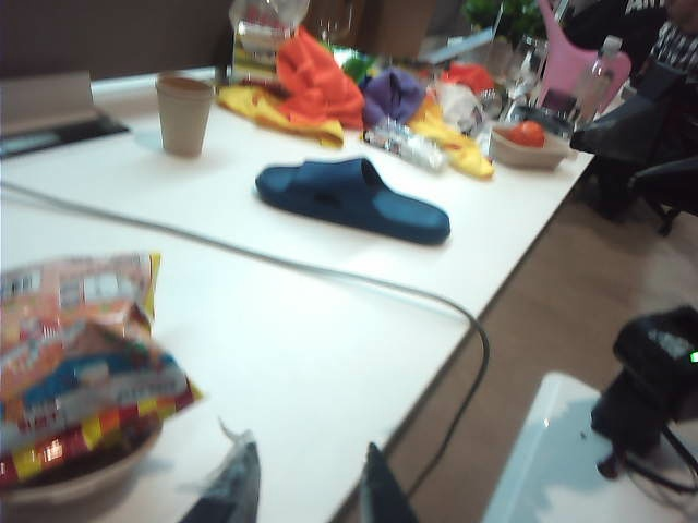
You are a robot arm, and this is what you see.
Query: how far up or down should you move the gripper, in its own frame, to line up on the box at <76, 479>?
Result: Down 0.171 meters
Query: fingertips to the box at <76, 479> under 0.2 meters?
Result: No
